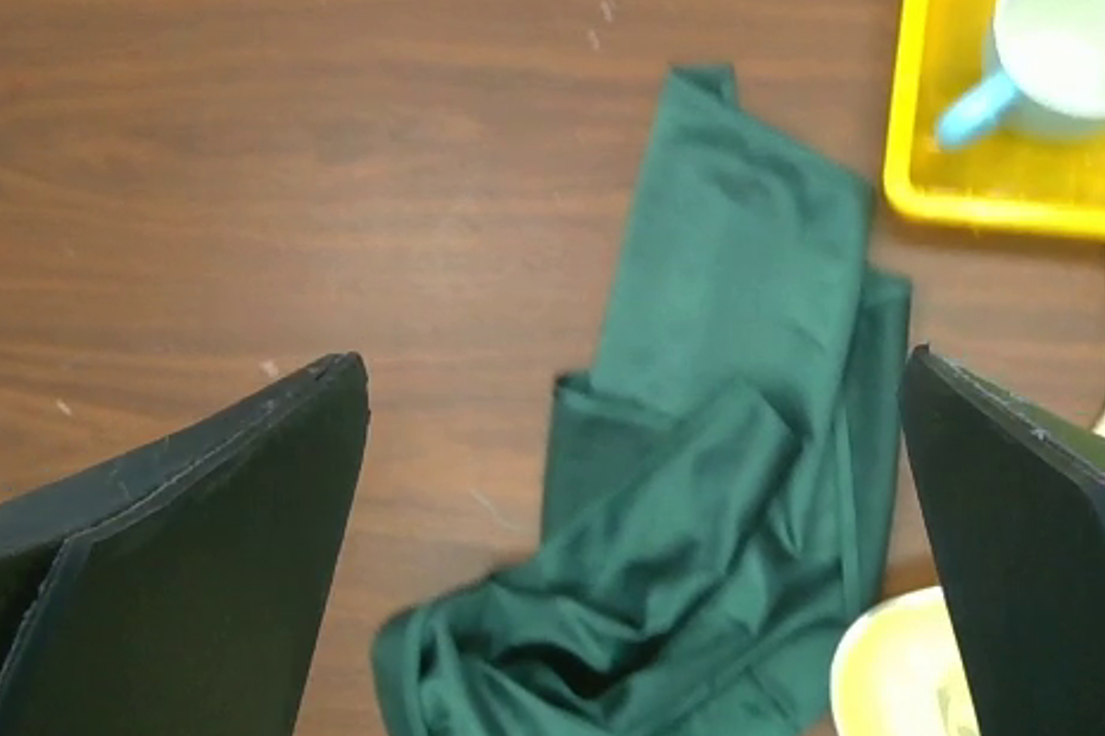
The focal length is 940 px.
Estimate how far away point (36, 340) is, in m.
0.609
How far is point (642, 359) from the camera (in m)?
0.524
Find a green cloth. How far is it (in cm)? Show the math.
Position in the image: (633, 670)
Endpoints: (551, 422), (876, 591)
Span in pixels = sqrt((876 - 551)^2 + (591 - 422)^2) = 366 px
Physical span ≈ 19.6 cm
Depth = focal length * physical span / span in pixels = 940 * 19.6 / 366 = 50.3 cm
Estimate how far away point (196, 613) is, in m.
0.093
